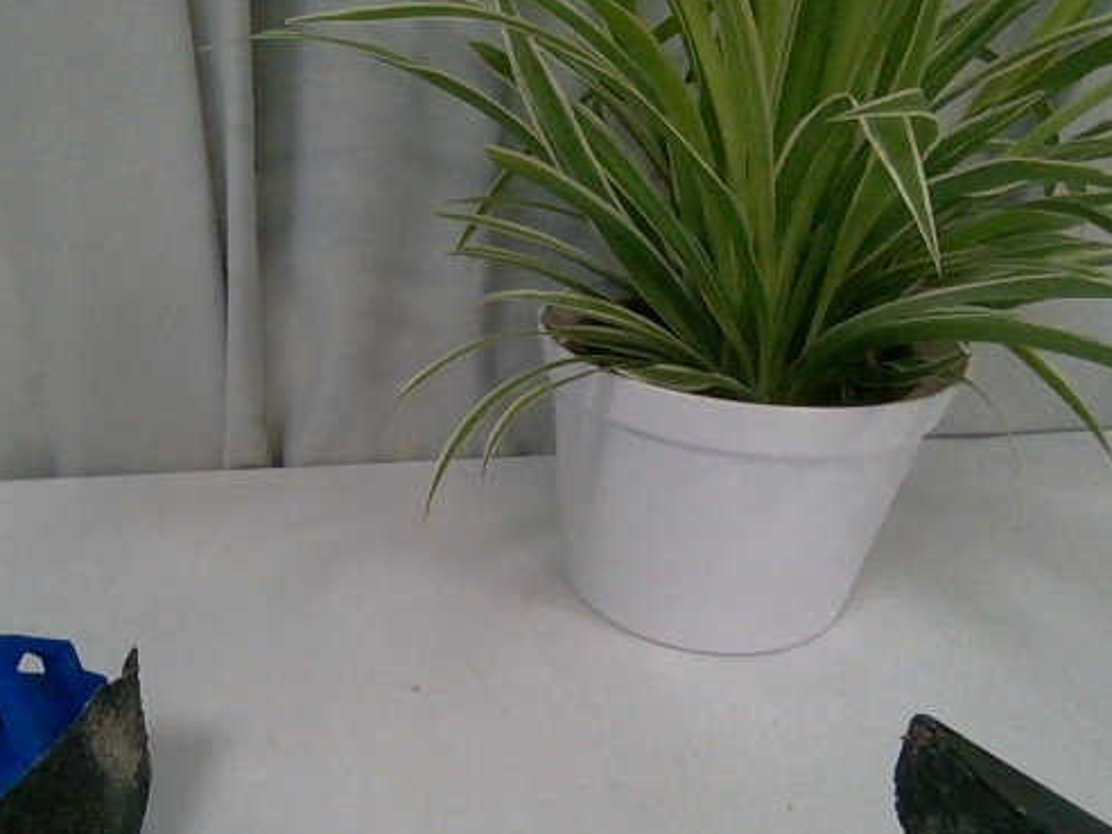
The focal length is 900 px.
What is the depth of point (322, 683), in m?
0.40
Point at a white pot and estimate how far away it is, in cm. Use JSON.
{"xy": [728, 500], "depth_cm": 35.8}
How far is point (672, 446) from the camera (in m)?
0.35
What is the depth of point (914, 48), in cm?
28.7
